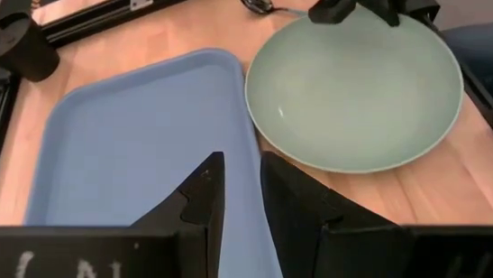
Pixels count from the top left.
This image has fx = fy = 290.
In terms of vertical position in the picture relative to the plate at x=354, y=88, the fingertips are further down.
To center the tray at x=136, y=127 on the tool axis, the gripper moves 13.7 centimetres left and 11.7 centimetres down.
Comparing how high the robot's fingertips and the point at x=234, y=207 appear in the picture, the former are higher.
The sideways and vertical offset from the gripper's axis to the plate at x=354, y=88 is 17.4 centimetres right and 3.9 centimetres down.
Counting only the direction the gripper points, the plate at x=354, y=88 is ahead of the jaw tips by 28.3 centimetres.
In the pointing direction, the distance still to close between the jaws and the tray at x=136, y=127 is 33.3 centimetres.
